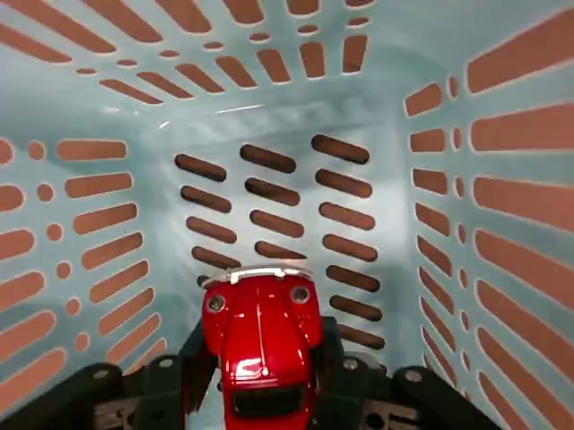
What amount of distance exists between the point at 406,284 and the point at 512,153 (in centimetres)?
14.0

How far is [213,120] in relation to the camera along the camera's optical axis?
0.738ft

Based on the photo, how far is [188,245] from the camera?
0.803ft

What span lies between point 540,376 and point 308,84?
0.553ft

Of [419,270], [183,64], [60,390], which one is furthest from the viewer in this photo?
[419,270]

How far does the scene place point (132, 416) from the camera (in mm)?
81

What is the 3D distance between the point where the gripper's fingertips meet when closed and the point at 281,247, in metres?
0.087

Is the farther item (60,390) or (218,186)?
(218,186)

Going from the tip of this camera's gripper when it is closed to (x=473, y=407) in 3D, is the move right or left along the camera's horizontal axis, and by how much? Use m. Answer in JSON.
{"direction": "right", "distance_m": 0.055}

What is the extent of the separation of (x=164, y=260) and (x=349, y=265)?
0.128 m

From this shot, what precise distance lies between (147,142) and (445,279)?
0.649 ft

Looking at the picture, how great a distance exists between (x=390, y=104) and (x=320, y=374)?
0.512 ft

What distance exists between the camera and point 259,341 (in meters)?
0.119

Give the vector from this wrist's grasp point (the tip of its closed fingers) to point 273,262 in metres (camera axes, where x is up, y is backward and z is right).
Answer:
(0.022, -0.083, -0.002)

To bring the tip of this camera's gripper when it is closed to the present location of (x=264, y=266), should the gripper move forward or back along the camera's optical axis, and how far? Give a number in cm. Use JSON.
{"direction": "back", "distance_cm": 2.2}

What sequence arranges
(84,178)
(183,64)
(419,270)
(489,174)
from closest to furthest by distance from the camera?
(489,174), (183,64), (84,178), (419,270)

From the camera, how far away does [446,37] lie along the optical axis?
12.0cm

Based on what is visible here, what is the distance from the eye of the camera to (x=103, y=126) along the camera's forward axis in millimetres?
194

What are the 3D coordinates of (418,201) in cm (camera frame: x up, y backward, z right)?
(1.1, -20.0, 7.5)

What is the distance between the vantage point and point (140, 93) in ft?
0.598

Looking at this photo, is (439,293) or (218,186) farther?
(218,186)

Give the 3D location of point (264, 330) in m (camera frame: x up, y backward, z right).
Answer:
(-0.038, -0.121, -0.008)

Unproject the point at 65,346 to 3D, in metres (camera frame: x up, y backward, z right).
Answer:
(-0.060, -0.163, -0.105)

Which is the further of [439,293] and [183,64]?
[439,293]

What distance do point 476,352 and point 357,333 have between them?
101mm

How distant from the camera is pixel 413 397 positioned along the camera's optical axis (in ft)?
0.303

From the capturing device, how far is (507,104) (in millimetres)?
103
